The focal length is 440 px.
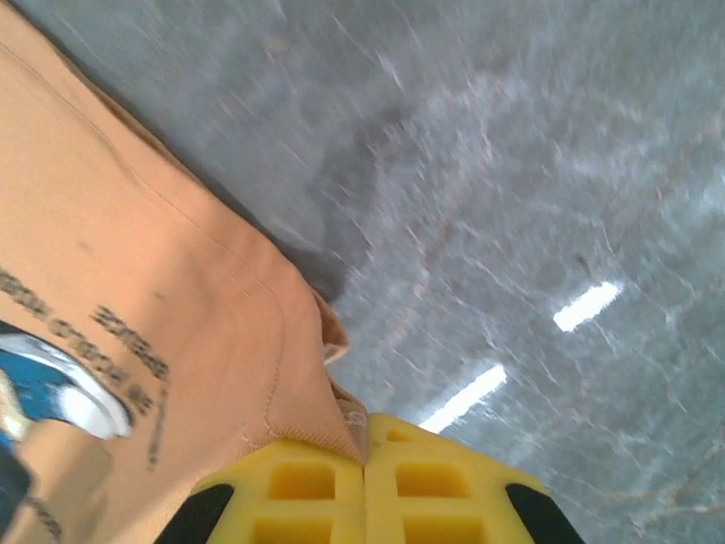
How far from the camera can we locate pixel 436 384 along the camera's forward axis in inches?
6.63

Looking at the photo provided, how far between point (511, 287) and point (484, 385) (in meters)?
0.040

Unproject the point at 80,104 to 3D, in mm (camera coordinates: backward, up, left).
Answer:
(-147, 55, 96)

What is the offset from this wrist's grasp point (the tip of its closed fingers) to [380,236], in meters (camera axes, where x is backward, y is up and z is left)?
(-0.061, 0.046, -0.004)

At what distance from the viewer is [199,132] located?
14.9cm

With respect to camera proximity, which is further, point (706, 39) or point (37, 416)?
point (37, 416)

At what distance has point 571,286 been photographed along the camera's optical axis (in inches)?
6.09

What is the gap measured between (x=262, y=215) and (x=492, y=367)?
10.1 cm

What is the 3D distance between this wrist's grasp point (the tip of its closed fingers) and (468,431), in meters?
0.093

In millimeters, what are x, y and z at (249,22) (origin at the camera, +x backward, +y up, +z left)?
(-139, 78, 37)

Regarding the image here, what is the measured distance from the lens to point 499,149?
0.474 ft

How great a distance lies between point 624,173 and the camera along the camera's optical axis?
0.472 feet

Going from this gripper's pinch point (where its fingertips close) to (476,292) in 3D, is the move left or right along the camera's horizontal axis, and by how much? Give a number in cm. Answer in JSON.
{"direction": "right", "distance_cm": 3.8}

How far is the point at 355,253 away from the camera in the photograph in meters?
0.157

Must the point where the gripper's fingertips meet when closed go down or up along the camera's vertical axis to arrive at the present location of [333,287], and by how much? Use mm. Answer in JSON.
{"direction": "up", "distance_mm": 28}

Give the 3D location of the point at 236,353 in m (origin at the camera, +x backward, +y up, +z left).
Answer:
(-0.151, -0.029, 0.045)

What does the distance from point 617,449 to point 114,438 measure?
194 mm

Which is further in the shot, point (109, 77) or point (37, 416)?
point (37, 416)

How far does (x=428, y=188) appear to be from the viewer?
14.9 cm

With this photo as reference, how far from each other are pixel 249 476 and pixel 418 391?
11.1cm

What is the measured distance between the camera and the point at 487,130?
0.143 meters

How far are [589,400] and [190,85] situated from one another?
0.181 meters

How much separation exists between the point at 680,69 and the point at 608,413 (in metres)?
0.120

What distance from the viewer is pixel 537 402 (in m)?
0.168

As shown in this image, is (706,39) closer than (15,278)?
Yes
